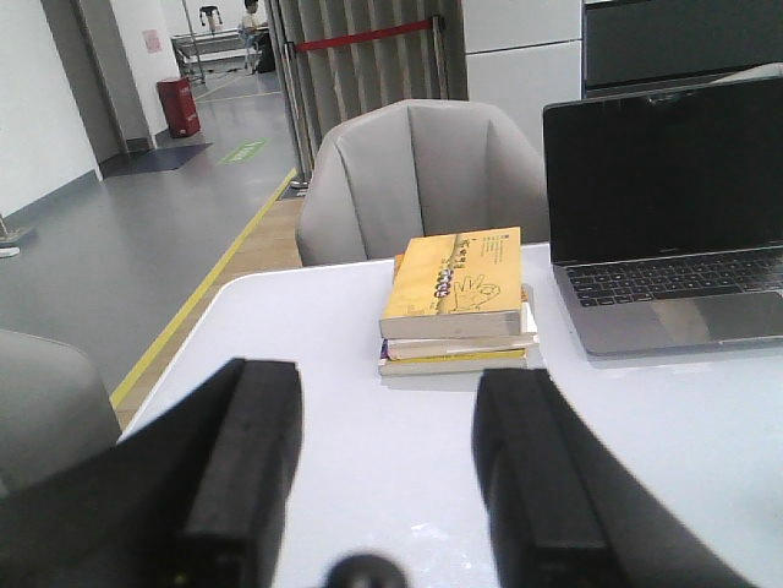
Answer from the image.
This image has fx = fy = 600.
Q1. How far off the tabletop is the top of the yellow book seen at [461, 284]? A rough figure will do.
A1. 7 cm.

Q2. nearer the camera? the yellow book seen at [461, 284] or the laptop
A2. The yellow book.

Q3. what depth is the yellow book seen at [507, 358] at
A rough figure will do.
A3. 61 cm.

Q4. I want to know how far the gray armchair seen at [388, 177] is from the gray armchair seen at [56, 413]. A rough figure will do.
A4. 68 cm.

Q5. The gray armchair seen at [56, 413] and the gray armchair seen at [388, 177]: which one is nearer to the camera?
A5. The gray armchair seen at [56, 413].

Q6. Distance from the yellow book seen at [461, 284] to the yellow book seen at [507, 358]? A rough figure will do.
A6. 10 cm.

